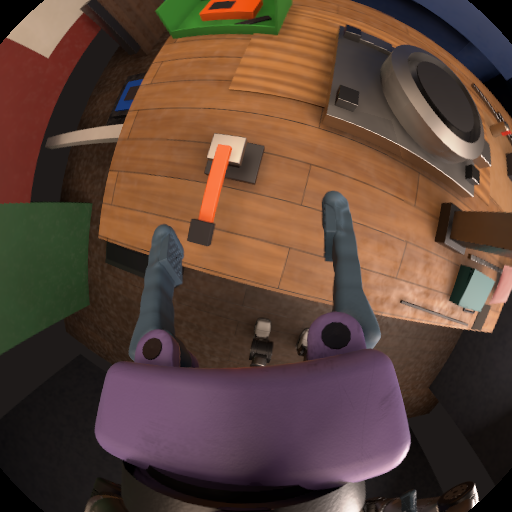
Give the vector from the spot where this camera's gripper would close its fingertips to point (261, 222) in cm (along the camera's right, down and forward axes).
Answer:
(2.0, -6.0, 35.5)

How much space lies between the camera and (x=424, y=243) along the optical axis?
456 millimetres

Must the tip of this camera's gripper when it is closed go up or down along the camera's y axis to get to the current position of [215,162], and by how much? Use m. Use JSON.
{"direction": "up", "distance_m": 0.159}

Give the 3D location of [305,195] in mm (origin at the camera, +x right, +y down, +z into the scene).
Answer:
(122, -149, 468)

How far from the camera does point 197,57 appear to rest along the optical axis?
1.333 feet

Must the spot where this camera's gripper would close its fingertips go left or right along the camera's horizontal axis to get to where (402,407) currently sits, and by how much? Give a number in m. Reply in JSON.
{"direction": "right", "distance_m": 0.038}

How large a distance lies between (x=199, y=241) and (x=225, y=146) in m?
0.19

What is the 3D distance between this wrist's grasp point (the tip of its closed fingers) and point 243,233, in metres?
0.36

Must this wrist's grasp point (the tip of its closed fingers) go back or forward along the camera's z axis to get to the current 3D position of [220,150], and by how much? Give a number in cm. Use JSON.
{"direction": "forward", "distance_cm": 21.7}

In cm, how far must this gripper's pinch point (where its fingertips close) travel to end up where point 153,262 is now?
6.6

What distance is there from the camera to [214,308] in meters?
1.35

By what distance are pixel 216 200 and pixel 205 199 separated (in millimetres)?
22

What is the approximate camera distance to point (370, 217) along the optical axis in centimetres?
46.2

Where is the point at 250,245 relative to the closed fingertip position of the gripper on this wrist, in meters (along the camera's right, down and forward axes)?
(-0.008, -0.004, 0.367)

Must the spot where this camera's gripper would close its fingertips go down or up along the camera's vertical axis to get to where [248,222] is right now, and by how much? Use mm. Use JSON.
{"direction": "up", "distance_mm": 60}

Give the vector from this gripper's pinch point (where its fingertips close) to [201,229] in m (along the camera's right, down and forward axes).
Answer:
(-0.096, -0.027, 0.230)

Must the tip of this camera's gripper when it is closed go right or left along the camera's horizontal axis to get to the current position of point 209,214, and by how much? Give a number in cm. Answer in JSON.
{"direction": "left", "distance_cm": 8.4}

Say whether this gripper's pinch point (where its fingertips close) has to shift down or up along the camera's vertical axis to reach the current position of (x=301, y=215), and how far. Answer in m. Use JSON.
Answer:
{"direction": "up", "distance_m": 0.077}

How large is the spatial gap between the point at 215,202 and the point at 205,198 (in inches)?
0.87

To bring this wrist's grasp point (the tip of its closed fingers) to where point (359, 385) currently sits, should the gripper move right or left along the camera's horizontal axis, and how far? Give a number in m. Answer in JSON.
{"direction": "right", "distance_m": 0.028}
